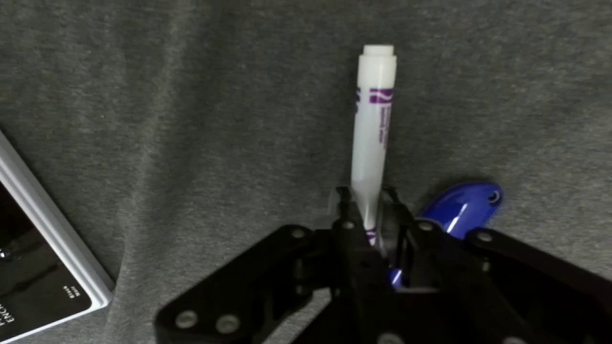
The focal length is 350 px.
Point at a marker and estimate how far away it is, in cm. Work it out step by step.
Pixel: (371, 133)
Opposite edges: (352, 143), (387, 145)
Size in the image = √((387 − 352)² + (145 − 143)²) = 35 px
True size ≈ 1.5 cm
Depth = focal length × true size / size in the image = 350 × 1.5 / 35 = 15.0 cm
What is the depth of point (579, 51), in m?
0.162
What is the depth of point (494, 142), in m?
0.177
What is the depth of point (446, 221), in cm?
17.5
